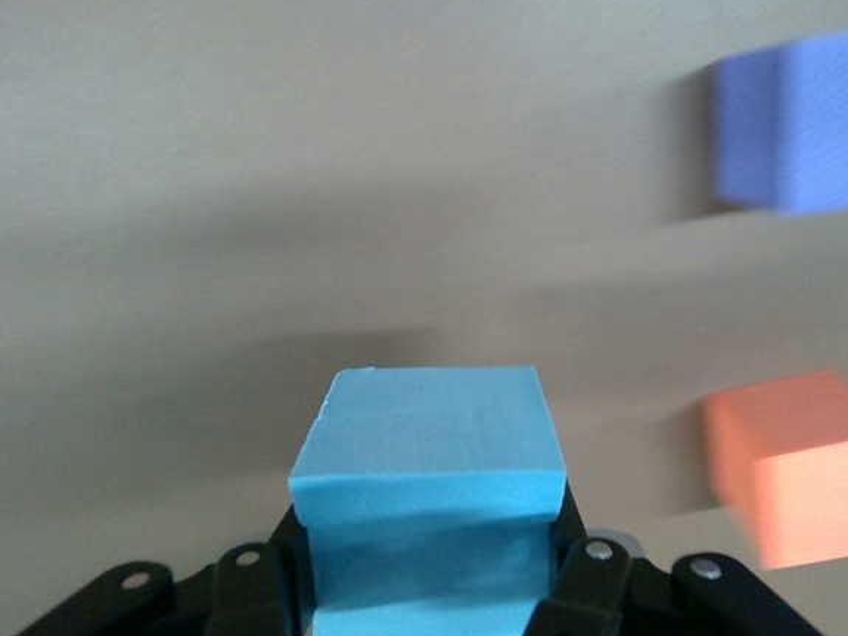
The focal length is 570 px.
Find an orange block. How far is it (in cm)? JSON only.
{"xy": [819, 474], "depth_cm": 24.1}
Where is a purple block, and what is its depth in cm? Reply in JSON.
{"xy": [825, 120], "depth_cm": 19.5}
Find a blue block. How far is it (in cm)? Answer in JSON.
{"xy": [428, 474], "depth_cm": 12.3}
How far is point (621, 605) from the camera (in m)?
0.096
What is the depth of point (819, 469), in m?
0.241
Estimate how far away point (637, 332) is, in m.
0.285
